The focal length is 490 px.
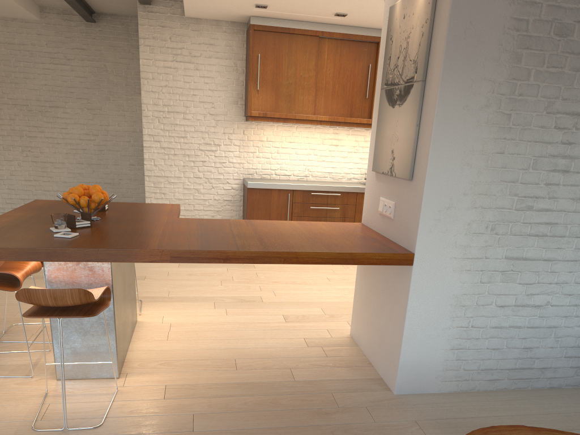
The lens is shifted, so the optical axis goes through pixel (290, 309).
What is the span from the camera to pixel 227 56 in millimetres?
6319

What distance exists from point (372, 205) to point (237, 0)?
3.23 m

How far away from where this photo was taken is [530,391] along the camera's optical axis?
329 centimetres

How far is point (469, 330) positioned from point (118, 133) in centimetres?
675

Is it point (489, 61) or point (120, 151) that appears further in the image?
point (120, 151)

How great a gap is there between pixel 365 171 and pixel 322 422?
5.16m

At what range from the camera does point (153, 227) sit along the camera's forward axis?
3.11 metres

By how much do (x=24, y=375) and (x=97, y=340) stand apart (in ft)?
1.80

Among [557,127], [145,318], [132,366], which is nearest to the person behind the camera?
[557,127]

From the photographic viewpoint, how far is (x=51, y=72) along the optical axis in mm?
7371

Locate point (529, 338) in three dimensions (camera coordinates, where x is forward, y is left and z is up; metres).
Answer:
(3.18, -1.54, -0.19)

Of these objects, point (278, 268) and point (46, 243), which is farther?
point (278, 268)

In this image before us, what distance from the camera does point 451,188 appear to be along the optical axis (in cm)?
274

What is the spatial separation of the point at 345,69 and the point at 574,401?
4.89 meters

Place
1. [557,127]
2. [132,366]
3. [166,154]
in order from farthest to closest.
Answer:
[166,154] → [132,366] → [557,127]

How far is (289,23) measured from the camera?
5.93m

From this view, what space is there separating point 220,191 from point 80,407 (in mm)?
4637

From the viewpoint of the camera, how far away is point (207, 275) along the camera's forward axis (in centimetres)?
546

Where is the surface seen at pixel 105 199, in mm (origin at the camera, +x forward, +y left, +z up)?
(3200, 1195, 716)

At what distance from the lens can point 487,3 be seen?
96.4 inches

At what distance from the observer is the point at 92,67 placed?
24.4ft

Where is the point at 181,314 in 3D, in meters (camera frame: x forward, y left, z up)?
(4.28, 0.94, -0.04)

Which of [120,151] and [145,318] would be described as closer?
[145,318]
